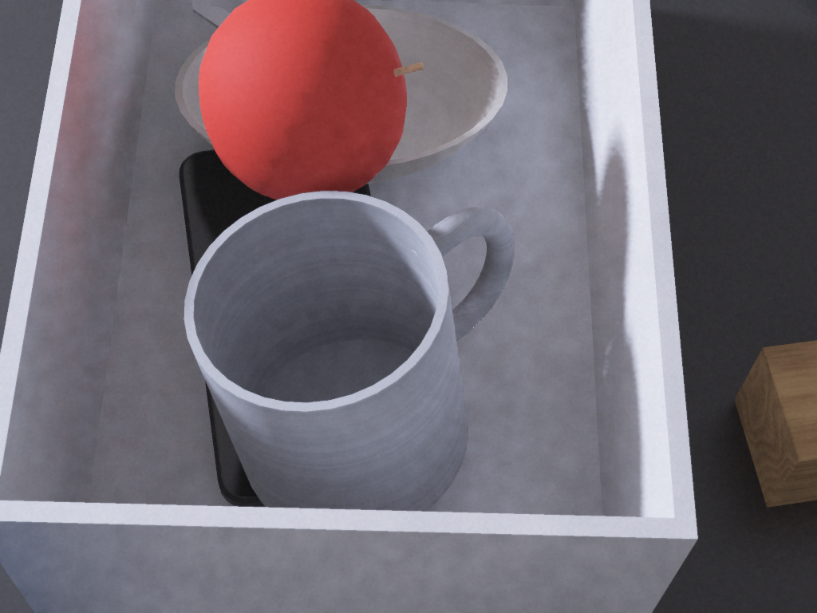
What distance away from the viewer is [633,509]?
451 millimetres

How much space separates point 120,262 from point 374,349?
0.368ft

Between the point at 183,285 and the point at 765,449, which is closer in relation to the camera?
the point at 765,449

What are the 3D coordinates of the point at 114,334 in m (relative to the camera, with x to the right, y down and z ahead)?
(-0.114, 0.011, 0.542)

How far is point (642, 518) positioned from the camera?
387 mm

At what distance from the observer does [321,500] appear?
46.1 cm

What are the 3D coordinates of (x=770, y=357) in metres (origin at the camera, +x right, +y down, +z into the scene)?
(0.130, 0.018, 0.498)

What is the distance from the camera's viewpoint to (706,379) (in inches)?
21.40

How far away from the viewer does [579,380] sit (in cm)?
53.8

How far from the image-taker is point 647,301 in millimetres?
437

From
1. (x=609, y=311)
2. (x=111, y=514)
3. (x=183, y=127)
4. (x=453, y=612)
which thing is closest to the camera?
(x=111, y=514)

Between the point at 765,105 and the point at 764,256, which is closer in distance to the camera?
the point at 764,256

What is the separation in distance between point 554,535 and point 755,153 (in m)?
0.271

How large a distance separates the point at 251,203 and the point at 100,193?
0.234 feet

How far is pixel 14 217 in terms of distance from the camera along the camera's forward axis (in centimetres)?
57.0

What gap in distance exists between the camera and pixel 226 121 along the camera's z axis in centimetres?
45.2

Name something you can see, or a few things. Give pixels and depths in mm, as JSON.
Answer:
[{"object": "mug", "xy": [337, 334], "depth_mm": 523}]

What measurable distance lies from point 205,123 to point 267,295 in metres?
0.064
